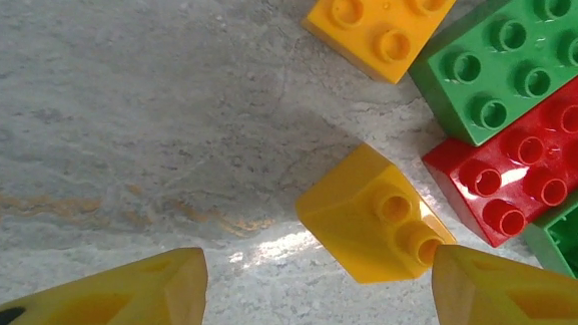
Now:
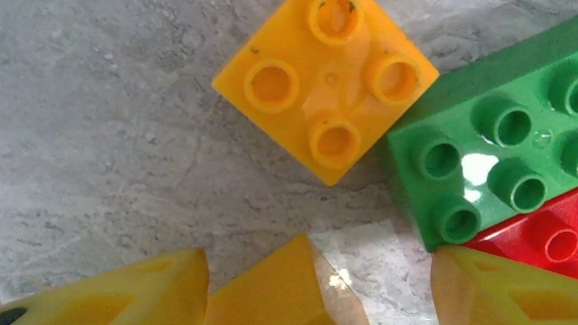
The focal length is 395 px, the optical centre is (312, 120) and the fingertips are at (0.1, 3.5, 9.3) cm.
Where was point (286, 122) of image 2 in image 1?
[361, 35]
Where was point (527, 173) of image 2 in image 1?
[533, 67]
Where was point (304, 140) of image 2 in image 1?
[374, 47]
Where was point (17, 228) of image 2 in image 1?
[160, 156]
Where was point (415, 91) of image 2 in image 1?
[445, 3]
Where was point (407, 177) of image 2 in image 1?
[445, 85]
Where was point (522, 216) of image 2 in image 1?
[538, 102]
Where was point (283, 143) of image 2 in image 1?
[359, 53]
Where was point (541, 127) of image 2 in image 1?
[535, 34]
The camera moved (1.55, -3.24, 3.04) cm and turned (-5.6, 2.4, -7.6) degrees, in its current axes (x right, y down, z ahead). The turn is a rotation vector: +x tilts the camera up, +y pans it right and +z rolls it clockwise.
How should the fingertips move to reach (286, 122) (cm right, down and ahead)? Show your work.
In image 1: (361, 35)
Lens distortion: small
With the camera's turn undone = (361, 35) rotated by (5.6, -2.4, 7.6) degrees = (359, 1)
Shift in y = 1 - 122 = -121 px
Pixels from centre = 1 - 120 = -119 px
Depth = (focal length * move down - pixels from centre * move ahead) / shift = (395 * (-3.24) - (-119) * 3.04) / (-121) = (-1279.8 - (-361.76)) / (-121) = -918.04 / (-121) = 7.6 cm
Right of the camera = (x - centre x) * depth / focal length = (286 - 312) * 7.6 / 395 = -0.5 cm
Down from the camera = (y - centre y) * depth / focal length = (122 - 120) * 7.6 / 395 = 0.0 cm
Offset = (right, down, depth) - fingertips = (-0.5, 0.0, 7.6) - (0.1, 3.5, 9.3) = (-0.6, -3.5, -1.7) cm
Is that point where the fingertips would close? no
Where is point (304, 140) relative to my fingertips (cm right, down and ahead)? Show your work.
In image 1: (374, 47)
Lens distortion: small
With the camera's turn undone = (374, 47) rotated by (5.6, -2.4, 7.6) degrees = (370, 15)
Shift in y = 15 - 140 = -125 px
Pixels from centre = 15 - 120 = -105 px
Depth = (focal length * move down - pixels from centre * move ahead) / shift = (395 * (-3.24) - (-105) * 3.04) / (-125) = (-1279.8 - (-319.2)) / (-125) = -960.6 / (-125) = 7.7 cm
Right of the camera = (x - centre x) * depth / focal length = (304 - 312) * 7.7 / 395 = -0.2 cm
Down from the camera = (y - centre y) * depth / focal length = (140 - 120) * 7.7 / 395 = 0.4 cm
Offset = (right, down, depth) - fingertips = (-0.2, 0.4, 7.7) - (0.1, 3.5, 9.3) = (-0.3, -3.1, -1.6) cm
Is that point where the fingertips would close? no
